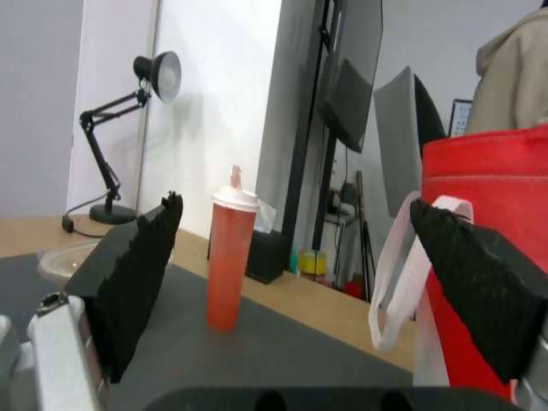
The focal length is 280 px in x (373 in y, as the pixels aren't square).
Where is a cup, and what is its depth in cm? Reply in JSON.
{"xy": [234, 206], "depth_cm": 46.5}
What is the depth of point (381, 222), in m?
2.734
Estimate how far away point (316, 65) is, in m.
0.970
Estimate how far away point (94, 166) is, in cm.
121.9
